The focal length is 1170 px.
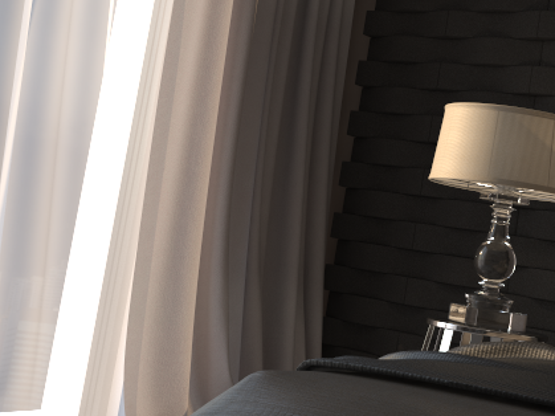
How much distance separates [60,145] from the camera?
3.55 m

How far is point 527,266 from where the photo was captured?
12.8 feet

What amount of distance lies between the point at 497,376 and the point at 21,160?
199cm

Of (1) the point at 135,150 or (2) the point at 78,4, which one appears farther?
(1) the point at 135,150

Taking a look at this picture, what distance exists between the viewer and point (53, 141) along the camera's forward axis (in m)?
3.47

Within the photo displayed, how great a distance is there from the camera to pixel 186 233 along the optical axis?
3.91 m

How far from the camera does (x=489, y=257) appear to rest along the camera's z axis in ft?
11.1

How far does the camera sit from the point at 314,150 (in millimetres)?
4484

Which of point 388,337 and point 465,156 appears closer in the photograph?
point 465,156

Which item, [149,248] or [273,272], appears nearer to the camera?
[149,248]

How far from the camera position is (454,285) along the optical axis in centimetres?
413

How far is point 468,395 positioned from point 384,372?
6.5 inches

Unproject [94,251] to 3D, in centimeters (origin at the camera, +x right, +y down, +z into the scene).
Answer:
(-55, 13, 375)

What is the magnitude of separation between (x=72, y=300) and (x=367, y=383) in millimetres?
1935

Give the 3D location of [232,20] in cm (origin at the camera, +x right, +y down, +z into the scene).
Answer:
(-15, -64, 402)

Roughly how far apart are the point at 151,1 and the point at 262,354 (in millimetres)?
1345

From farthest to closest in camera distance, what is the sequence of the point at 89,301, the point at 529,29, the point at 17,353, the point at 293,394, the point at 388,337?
the point at 388,337, the point at 529,29, the point at 89,301, the point at 17,353, the point at 293,394

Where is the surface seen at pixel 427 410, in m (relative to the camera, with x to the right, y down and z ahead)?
(0.21, 0.29, 1.68)

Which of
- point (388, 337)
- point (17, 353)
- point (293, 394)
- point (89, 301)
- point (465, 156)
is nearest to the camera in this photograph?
point (293, 394)

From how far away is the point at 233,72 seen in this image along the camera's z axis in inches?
157

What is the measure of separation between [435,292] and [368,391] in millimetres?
2411

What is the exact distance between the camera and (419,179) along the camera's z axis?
13.9 ft

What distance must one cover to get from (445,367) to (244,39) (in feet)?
7.50
